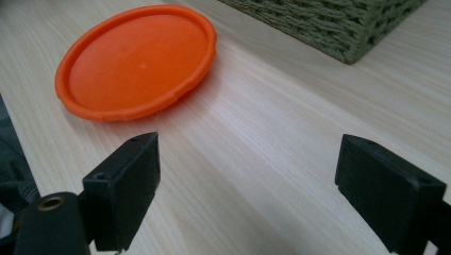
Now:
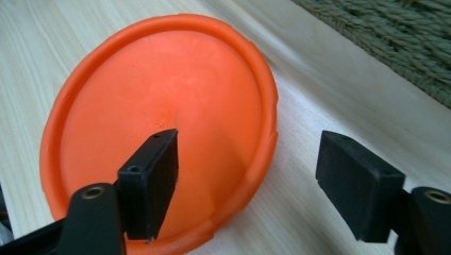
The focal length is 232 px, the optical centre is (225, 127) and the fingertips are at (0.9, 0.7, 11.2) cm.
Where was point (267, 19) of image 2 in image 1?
[212, 13]
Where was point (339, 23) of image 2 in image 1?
[253, 10]
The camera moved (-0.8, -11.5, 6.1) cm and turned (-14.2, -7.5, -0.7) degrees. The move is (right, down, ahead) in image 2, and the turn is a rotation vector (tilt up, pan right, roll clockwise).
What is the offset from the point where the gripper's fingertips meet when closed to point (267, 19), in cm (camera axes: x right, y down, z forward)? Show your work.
Match in image 1: (212, 13)
Lens distortion: small
Corrected for the turn = (212, 13) rotated by (14.2, 7.5, 0.7) degrees = (245, -71)
Shift in y = -71 - 19 = -90 px
Pixels from centre = -71 - 127 = -198 px
Depth = (focal length × move down - pixels from centre × move ahead) / shift = (232 × (-11.5) - (-198) × 6.1) / (-90) = (-2668 - (-1207.8)) / (-90) = -1460.2 / (-90) = 16.2 cm
Right of the camera = (x - centre x) × depth / focal length = (267 - 225) × 16.2 / 232 = 2.9 cm
Down from the camera = (y - centre y) × depth / focal length = (19 - 127) × 16.2 / 232 = -7.5 cm
From the fingertips = (right, down, depth) - fingertips = (2.9, -7.5, 16.2) - (0.9, 0.7, 11.2) = (2.0, -8.2, 5.0) cm
Between the fingers? no
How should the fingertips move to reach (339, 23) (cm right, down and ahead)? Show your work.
Match in image 1: (253, 10)
Lens distortion: small
Corrected for the turn = (253, 10) rotated by (14.2, 7.5, 0.7) degrees = (295, -79)
Shift in y = -79 - 23 = -102 px
Pixels from centre = -79 - 127 = -206 px
Depth = (focal length × move down - pixels from centre × move ahead) / shift = (232 × (-11.5) - (-206) × 6.1) / (-102) = (-2668 - (-1256.6)) / (-102) = -1411.4 / (-102) = 13.8 cm
Right of the camera = (x - centre x) × depth / focal length = (339 - 225) × 13.8 / 232 = 6.8 cm
Down from the camera = (y - centre y) × depth / focal length = (23 - 127) × 13.8 / 232 = -6.2 cm
From the fingertips = (right, down, depth) - fingertips = (6.8, -6.2, 13.8) - (0.9, 0.7, 11.2) = (5.9, -6.9, 2.6) cm
Between the fingers? no
